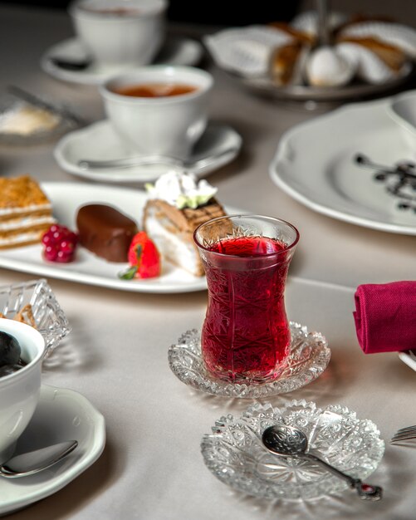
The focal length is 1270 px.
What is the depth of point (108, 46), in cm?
122.3
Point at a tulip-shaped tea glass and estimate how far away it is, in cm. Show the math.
Pixel: (245, 296)
Opposite edges: (245, 381), (247, 215)
Apparent size = √((247 − 245)² + (381 − 215)²) = 166 px
Real size ≈ 10.1 cm
Depth = focal length × real size ÷ apparent size = 1270 × 10.1 ÷ 166 = 77.3 cm
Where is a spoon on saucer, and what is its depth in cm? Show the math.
Pixel: (154, 161)
Opposite edges: (78, 164), (236, 151)
Apparent size = √((236 − 78)² + (164 − 151)²) = 159 px
Real size ≈ 13.1 cm
Depth = focal length × real size ÷ apparent size = 1270 × 13.1 ÷ 159 = 104.6 cm
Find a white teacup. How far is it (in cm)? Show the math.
Pixel: (159, 111)
Opposite edges: (105, 111), (208, 106)
Apparent size = √((208 − 105)² + (111 − 106)²) = 103 px
Real size ≈ 8.5 cm
Depth = focal length × real size ÷ apparent size = 1270 × 8.5 ÷ 103 = 104.8 cm
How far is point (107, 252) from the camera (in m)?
0.904
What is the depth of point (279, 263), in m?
0.761
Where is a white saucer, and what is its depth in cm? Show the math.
Pixel: (114, 148)
Opposite edges: (54, 154), (238, 149)
Apparent size = √((238 − 54)² + (154 − 149)²) = 184 px
Real size ≈ 15.9 cm
Depth = focal length × real size ÷ apparent size = 1270 × 15.9 ÷ 184 = 109.7 cm
